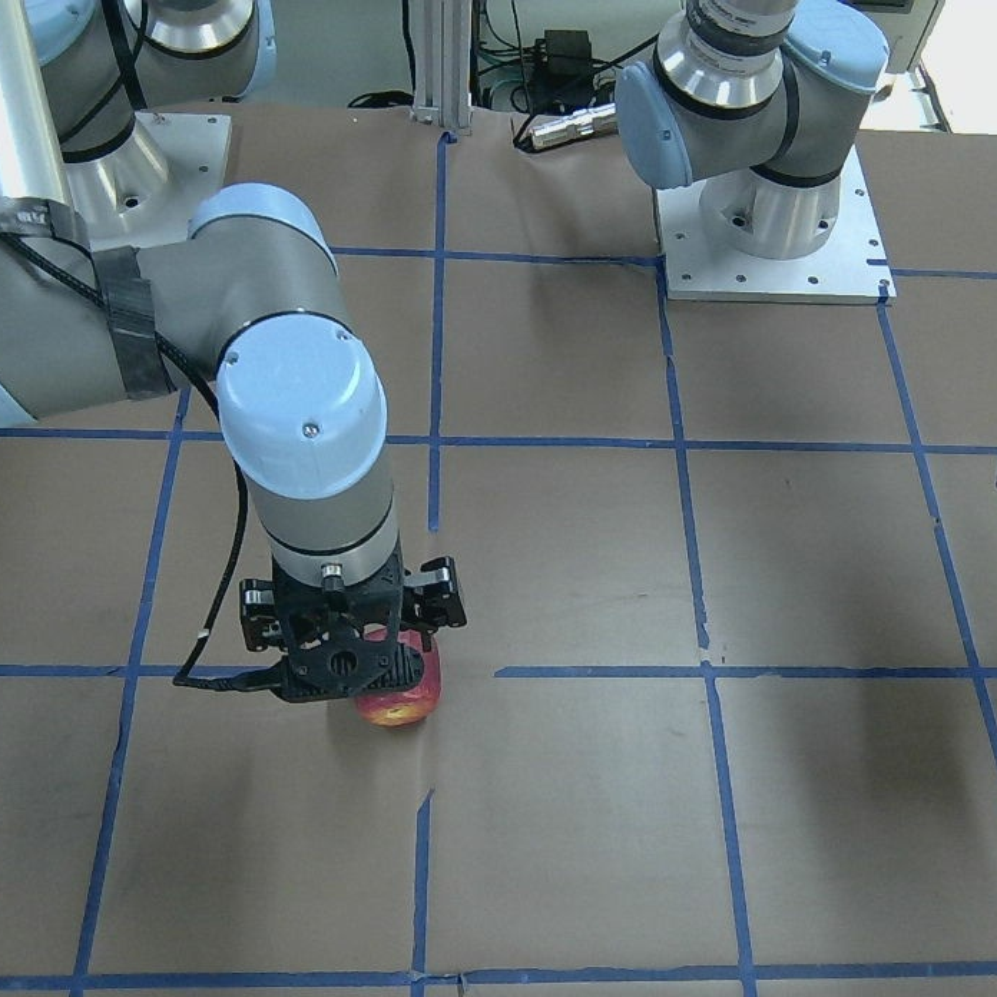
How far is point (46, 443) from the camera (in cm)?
94.8
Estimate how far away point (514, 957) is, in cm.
74.3
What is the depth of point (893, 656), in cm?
87.8
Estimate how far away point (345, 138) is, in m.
1.173
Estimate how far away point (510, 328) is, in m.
1.046
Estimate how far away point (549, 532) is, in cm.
93.1
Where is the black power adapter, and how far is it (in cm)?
(562, 79), 224.3 cm
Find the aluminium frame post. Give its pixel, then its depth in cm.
(443, 29), 108.8 cm
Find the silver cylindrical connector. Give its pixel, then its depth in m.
(588, 122), 1.174 m
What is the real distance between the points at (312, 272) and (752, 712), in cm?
53.6
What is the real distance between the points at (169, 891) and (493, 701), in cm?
28.8
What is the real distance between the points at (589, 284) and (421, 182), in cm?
23.7
